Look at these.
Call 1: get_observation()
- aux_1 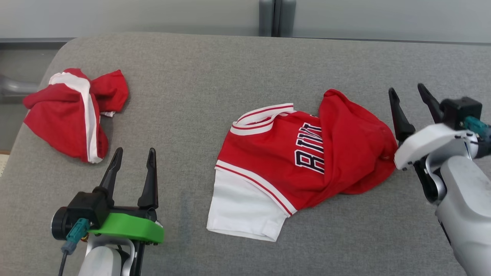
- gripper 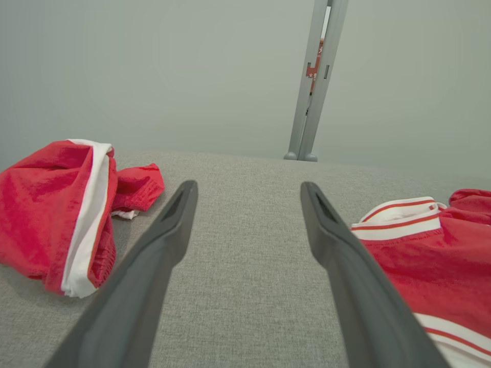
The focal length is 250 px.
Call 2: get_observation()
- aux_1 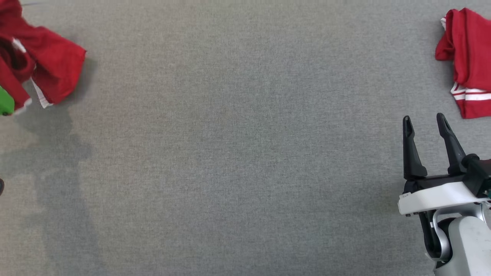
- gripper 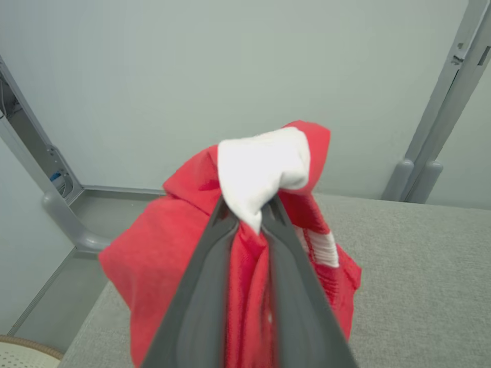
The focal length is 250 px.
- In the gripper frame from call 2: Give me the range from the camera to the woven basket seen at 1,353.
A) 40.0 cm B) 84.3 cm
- A) 40.0 cm
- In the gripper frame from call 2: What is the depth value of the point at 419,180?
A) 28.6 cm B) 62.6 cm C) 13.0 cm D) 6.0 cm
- B) 62.6 cm
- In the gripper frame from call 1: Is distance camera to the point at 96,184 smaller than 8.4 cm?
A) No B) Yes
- A) No
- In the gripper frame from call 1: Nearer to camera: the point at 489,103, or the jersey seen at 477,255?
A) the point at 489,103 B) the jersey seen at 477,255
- B) the jersey seen at 477,255
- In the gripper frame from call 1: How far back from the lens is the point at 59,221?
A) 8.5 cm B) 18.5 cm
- B) 18.5 cm
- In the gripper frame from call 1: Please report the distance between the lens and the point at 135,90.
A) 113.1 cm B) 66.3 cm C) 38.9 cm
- B) 66.3 cm
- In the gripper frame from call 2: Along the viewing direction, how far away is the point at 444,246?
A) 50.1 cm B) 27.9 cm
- B) 27.9 cm
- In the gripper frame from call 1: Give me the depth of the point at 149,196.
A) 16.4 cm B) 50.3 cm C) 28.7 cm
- C) 28.7 cm
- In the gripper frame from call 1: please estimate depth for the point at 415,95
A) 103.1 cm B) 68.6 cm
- B) 68.6 cm
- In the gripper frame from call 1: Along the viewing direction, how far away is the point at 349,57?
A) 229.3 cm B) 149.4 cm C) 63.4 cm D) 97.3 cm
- C) 63.4 cm
